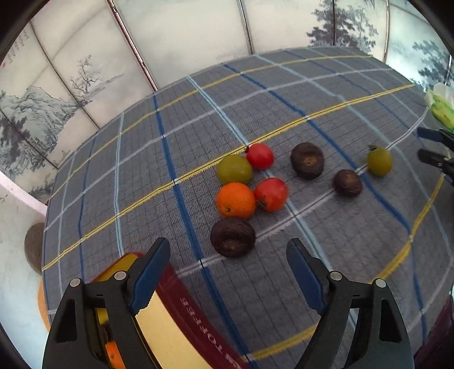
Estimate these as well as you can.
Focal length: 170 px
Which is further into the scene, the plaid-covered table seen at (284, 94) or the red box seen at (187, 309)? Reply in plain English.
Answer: Depth comparison of the plaid-covered table seen at (284, 94) and the red box seen at (187, 309): the farther is the plaid-covered table.
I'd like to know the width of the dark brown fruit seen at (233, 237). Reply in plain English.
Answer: The width of the dark brown fruit seen at (233, 237) is 0.040 m.
